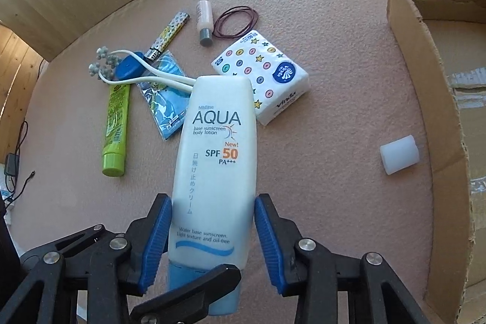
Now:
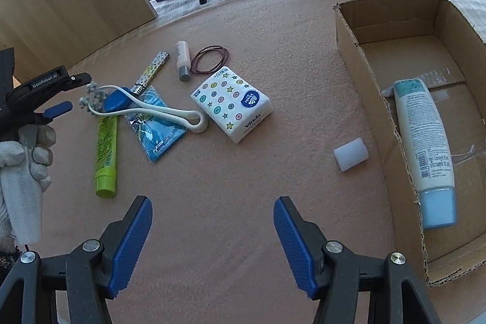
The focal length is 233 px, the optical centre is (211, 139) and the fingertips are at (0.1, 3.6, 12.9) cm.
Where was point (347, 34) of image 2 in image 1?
[406, 5]
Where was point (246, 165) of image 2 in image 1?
[275, 153]
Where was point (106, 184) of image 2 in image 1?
[114, 162]
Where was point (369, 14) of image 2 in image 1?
out of view
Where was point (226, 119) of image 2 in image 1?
[254, 96]
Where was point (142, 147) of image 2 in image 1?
[155, 122]
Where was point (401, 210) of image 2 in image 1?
[446, 230]
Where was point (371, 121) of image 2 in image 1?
[425, 116]
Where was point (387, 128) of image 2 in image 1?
[451, 129]
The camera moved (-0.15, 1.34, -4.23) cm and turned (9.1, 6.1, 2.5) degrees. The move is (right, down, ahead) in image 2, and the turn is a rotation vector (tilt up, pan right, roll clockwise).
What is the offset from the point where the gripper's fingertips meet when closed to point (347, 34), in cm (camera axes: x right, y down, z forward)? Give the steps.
In image 1: (406, 5)
Lens distortion: too large to triangulate
Depth by eye ≈ 17.1 cm
Right of the camera ≈ 12.4 cm
Down from the camera ≈ -9.6 cm
From the fingertips = (right, down, depth) - fingertips = (12.4, -9.6, 17.1) - (0.1, 3.6, 12.9) = (12.3, -13.2, 4.2) cm
Between the fingers? no
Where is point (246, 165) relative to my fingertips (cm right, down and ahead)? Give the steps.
In image 1: (275, 153)
Lens distortion: small
Without the rotation = (275, 153) rotated by (-9.1, -6.1, -2.5) degrees = (251, 188)
Shift in y = 188 - 165 = 23 px
Pixels from centre = 188 - 139 = 49 px
Depth = (focal length * move down - pixels from centre * move ahead) / shift = (233 * 1.34 - 49 * (-4.23)) / 23 = (312.22 - (-207.27)) / 23 = 519.49 / 23 = 22.6 cm
Right of the camera = (x - centre x) * depth / focal length = (246 - 211) * 22.6 / 233 = 3.4 cm
Down from the camera = (y - centre y) * depth / focal length = (165 - 139) * 22.6 / 233 = 2.5 cm
From the fingertips = (right, down, depth) - fingertips = (3.4, 2.5, 22.6) - (0.1, 3.6, 12.9) = (3.3, -1.1, 9.7) cm
Between the fingers? no
